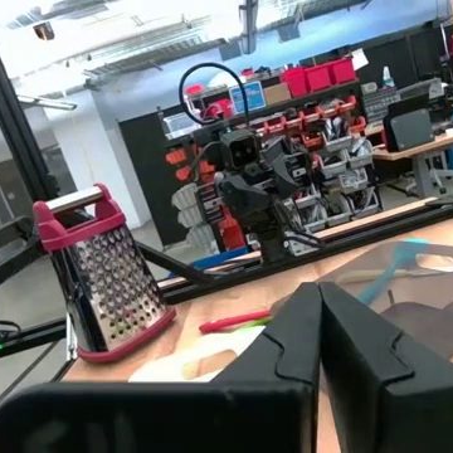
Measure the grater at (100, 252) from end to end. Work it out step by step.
Actual size ≈ 25.5 cm
Edge pixels: (80, 191), (132, 350)
Size in the image = √((132 − 80)² + (350 − 191)²) = 167 px
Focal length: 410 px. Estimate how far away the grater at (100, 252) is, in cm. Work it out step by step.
Depth = focal length × actual size / size in the image = 410 × 25.5 / 167 = 62.6 cm
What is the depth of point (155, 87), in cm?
525.9
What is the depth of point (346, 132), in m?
2.47
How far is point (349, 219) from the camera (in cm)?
257.5
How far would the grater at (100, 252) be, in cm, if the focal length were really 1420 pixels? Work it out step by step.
Depth = focal length × actual size / size in the image = 1420 × 25.5 / 167 = 216.8 cm
